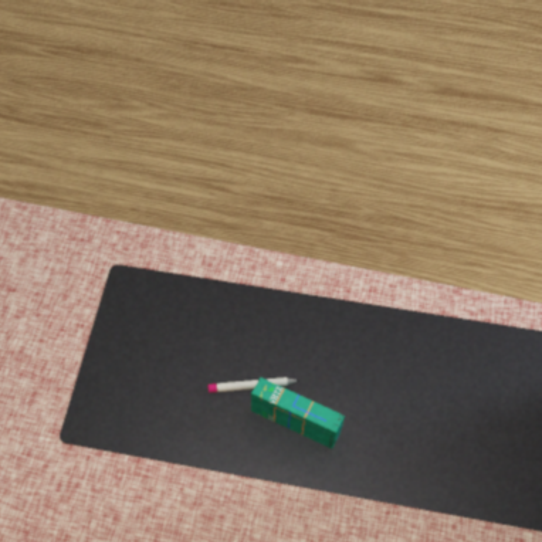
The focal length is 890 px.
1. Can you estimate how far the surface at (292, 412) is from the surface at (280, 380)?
0.072 m.
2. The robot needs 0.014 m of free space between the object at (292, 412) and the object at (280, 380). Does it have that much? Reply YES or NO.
NO.
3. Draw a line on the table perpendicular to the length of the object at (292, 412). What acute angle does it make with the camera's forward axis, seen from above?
26 deg.
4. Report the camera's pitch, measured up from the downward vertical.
33 deg.
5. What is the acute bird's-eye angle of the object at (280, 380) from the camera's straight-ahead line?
81 deg.
